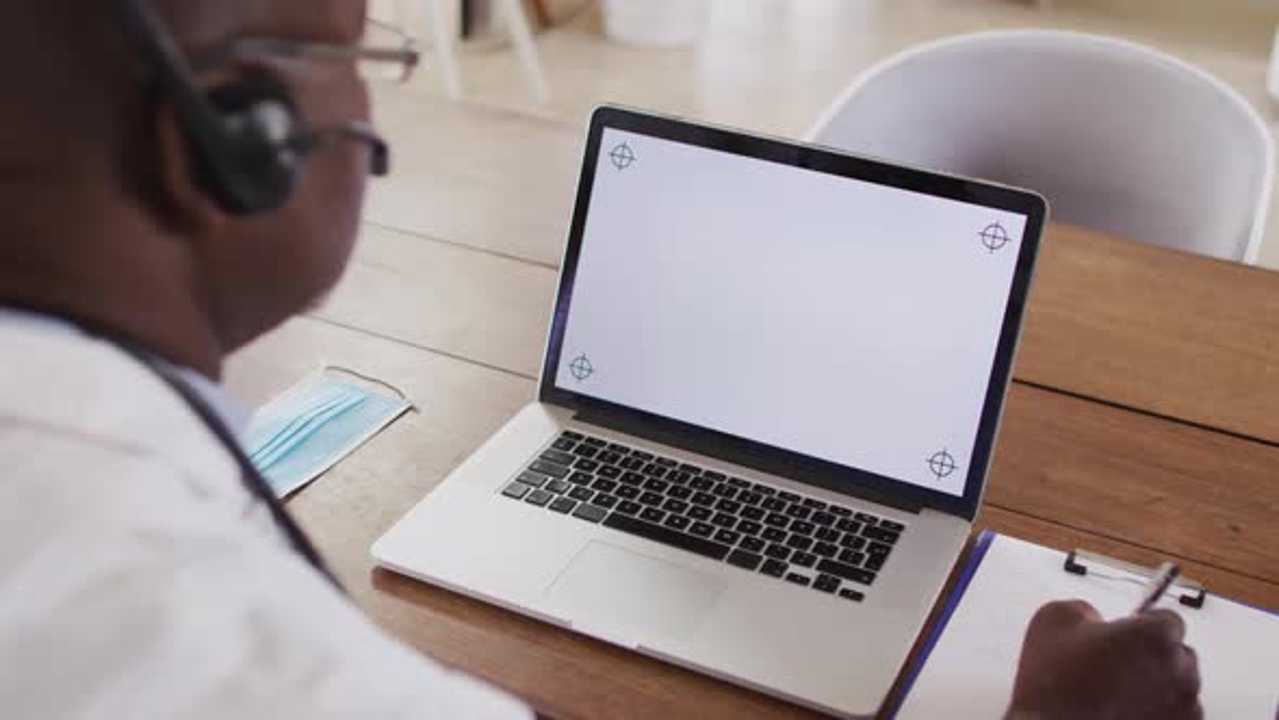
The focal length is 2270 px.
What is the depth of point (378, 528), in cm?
153.4
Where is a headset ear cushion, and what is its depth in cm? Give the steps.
Location: (250, 146)
Edge pixels: (243, 213), (259, 74)
Size in pixels = sqrt((259 - 243)**2 + (213 - 74)**2) = 140 px
True size ~ 7.0 cm
Depth = focal length * true size / size in pixels = 2270 * 7.0 / 140 = 113.5 cm
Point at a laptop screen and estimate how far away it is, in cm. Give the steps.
Location: (792, 306)
Edge pixels: (579, 250), (991, 358)
Size in pixels = sqrt((991 - 579)**2 + (358 - 250)**2) = 426 px
True size ~ 29.7 cm
Depth = focal length * true size / size in pixels = 2270 * 29.7 / 426 = 158.3 cm
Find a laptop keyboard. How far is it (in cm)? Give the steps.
Location: (709, 515)
Edge pixels: (527, 467), (887, 558)
Size in pixels = sqrt((887 - 527)**2 + (558 - 467)**2) = 371 px
True size ~ 25.0 cm
Depth = focal length * true size / size in pixels = 2270 * 25.0 / 371 = 153.0 cm
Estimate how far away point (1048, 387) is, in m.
1.732
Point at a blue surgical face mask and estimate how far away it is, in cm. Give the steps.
Location: (315, 428)
Edge pixels: (250, 458), (399, 397)
Size in pixels = sqrt((399 - 250)**2 + (458 - 397)**2) = 161 px
True size ~ 11.6 cm
Depth = focal length * true size / size in pixels = 2270 * 11.6 / 161 = 163.6 cm
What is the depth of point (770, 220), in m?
1.591
